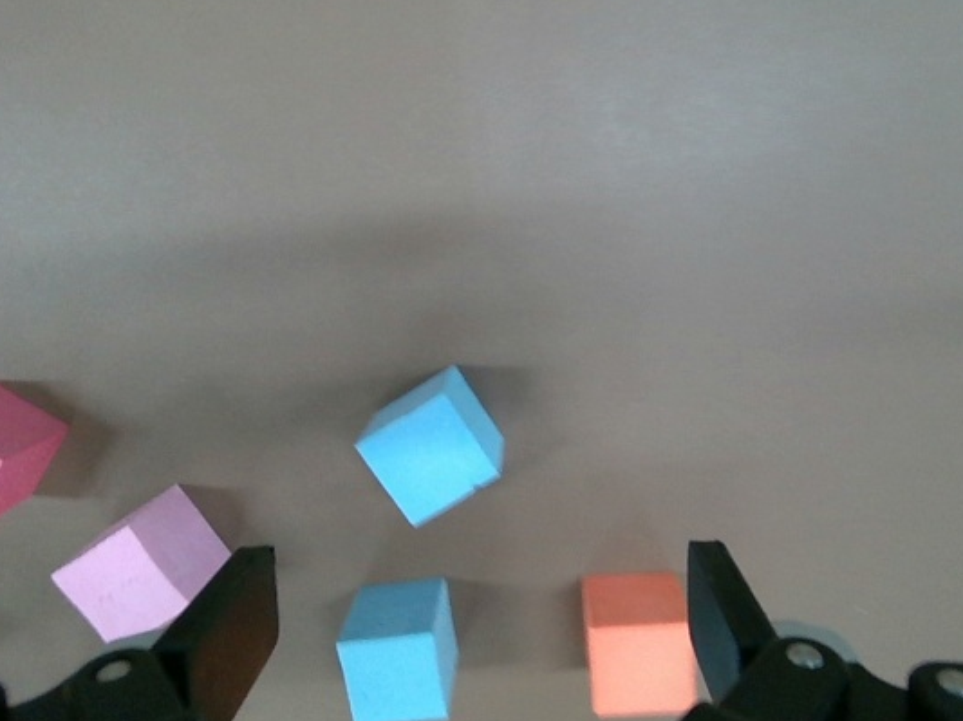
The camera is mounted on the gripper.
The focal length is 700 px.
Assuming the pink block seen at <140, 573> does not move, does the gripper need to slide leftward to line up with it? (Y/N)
Y
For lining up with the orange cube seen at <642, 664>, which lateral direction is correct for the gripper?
right
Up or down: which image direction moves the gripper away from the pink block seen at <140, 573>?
up
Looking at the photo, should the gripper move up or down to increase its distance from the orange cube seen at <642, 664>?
up
